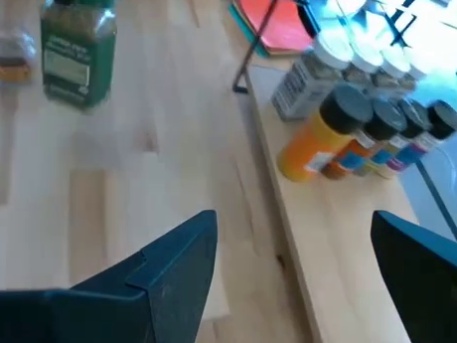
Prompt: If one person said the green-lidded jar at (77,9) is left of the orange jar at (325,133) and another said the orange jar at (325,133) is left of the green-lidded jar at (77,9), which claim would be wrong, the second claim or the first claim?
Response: The second claim

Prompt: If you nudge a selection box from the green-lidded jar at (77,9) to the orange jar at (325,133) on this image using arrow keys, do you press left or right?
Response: Right

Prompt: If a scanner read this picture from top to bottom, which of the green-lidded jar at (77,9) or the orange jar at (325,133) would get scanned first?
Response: The green-lidded jar

